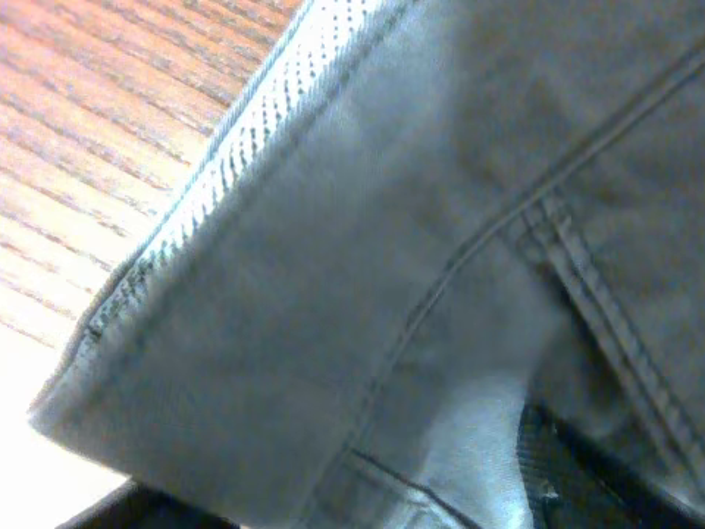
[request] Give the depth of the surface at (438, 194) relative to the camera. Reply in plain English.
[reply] In camera coordinates, the surface at (438, 194) has a depth of 0.082 metres.
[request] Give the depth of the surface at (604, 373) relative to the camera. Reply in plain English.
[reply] In camera coordinates, the surface at (604, 373) has a depth of 0.086 metres.
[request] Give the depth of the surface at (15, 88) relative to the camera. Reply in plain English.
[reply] In camera coordinates, the surface at (15, 88) has a depth of 0.085 metres.
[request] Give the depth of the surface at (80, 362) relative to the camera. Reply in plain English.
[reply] In camera coordinates, the surface at (80, 362) has a depth of 0.096 metres.
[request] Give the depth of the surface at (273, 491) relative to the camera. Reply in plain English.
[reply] In camera coordinates, the surface at (273, 491) has a depth of 0.090 metres.
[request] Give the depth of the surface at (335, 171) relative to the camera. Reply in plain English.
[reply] In camera coordinates, the surface at (335, 171) has a depth of 0.081 metres.
